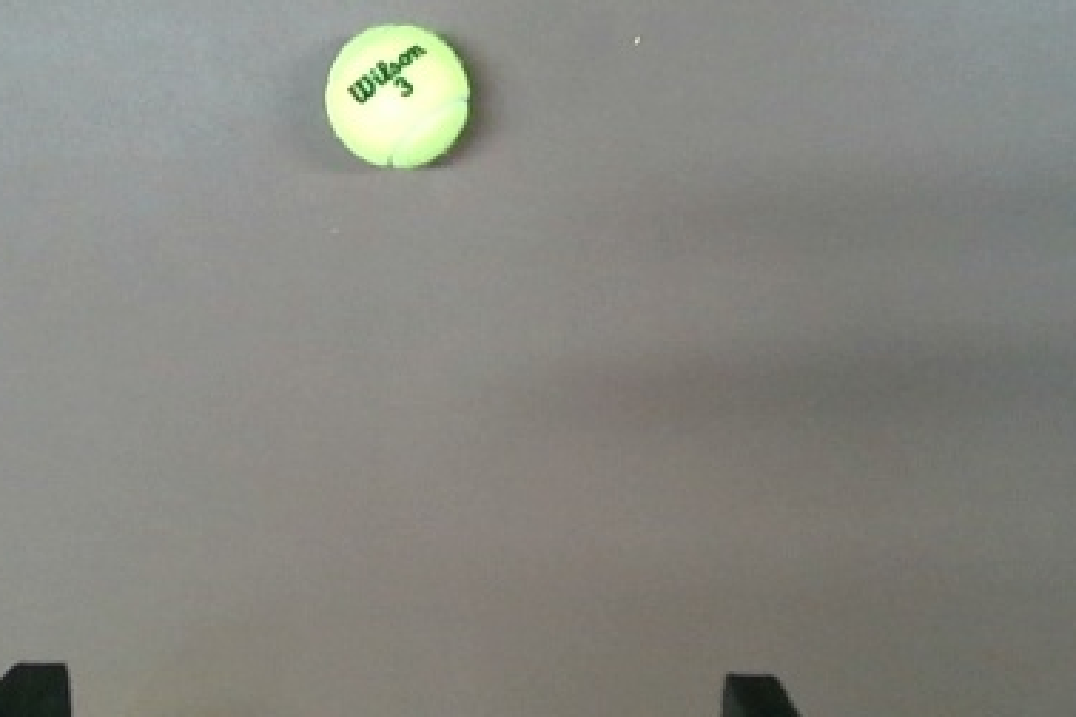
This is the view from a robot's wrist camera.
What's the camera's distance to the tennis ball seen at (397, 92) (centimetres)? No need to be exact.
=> I'd estimate 51 cm.
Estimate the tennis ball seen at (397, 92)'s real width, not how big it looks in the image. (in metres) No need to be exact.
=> The tennis ball seen at (397, 92): about 0.07 m.
